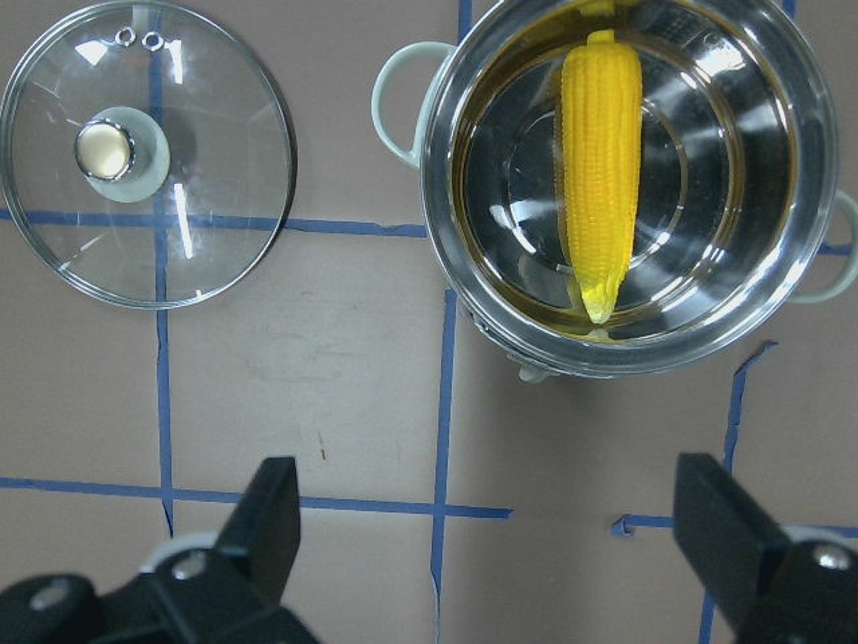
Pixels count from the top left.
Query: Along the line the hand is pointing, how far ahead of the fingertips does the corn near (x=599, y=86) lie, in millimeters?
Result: 261 millimeters
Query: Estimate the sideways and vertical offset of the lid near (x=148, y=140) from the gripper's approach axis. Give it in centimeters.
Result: left by 23 centimeters, then up by 11 centimeters
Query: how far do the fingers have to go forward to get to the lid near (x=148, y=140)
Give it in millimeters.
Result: 321 millimeters
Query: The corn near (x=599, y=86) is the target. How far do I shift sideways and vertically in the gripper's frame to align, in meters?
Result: right by 0.08 meters, then up by 0.13 meters
